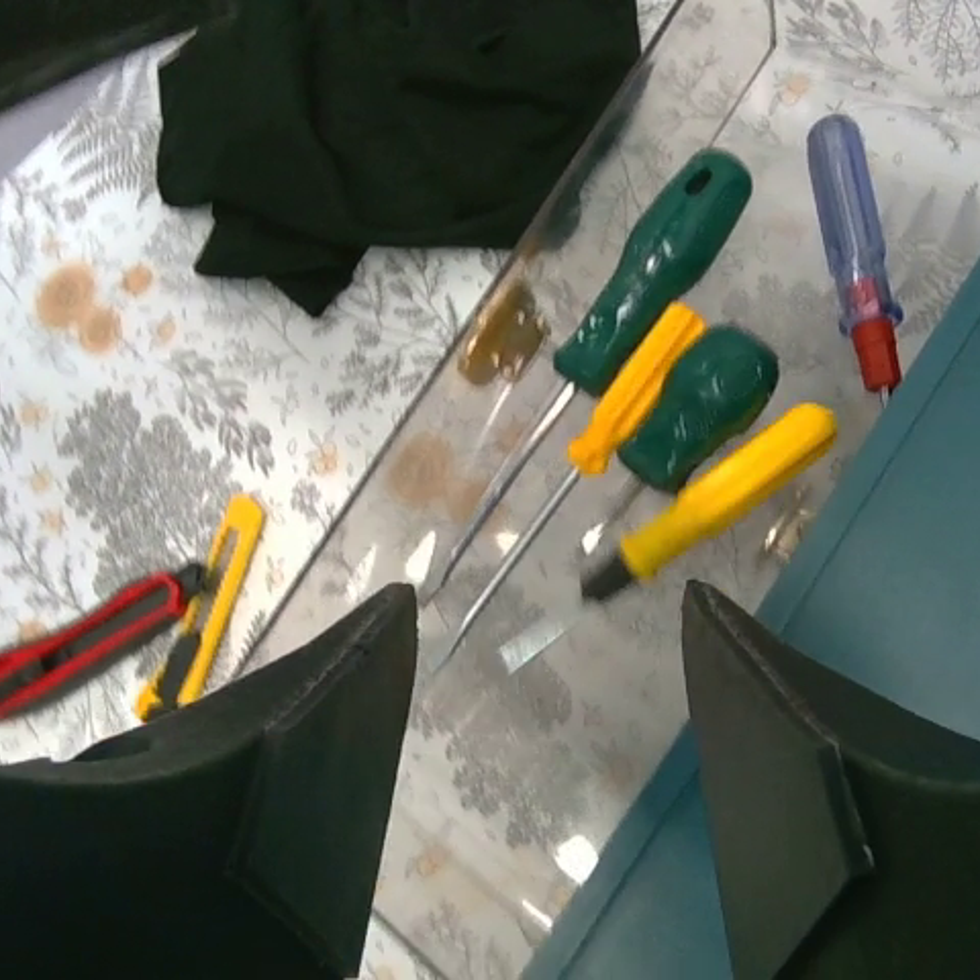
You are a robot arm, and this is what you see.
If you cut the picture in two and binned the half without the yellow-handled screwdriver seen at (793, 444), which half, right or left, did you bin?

left

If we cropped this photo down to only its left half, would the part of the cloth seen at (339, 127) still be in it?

yes

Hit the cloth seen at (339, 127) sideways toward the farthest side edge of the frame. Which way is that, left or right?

right

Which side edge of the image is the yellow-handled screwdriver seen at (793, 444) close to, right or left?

right

